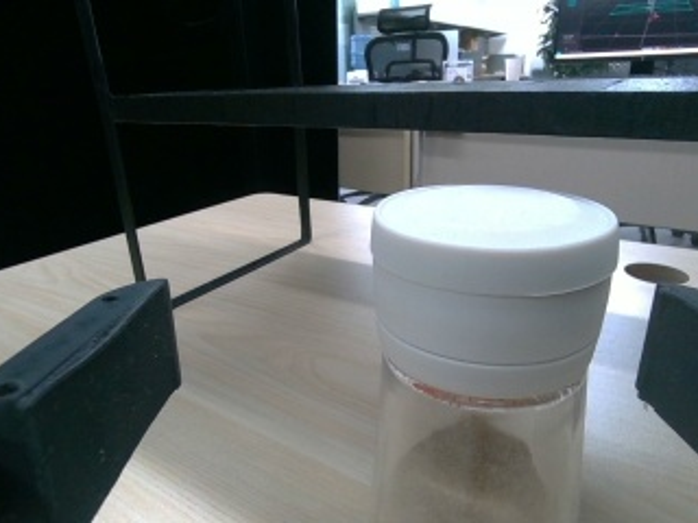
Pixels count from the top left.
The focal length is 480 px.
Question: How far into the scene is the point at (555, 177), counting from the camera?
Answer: about 162 cm

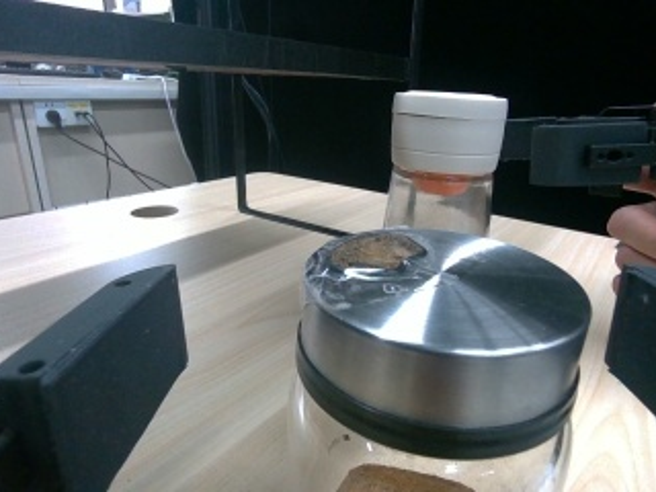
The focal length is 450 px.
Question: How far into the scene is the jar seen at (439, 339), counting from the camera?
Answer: about 8 cm

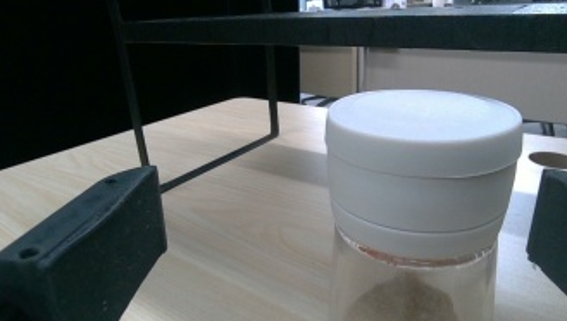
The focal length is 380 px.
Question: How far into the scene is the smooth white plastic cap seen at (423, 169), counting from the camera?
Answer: about 10 cm

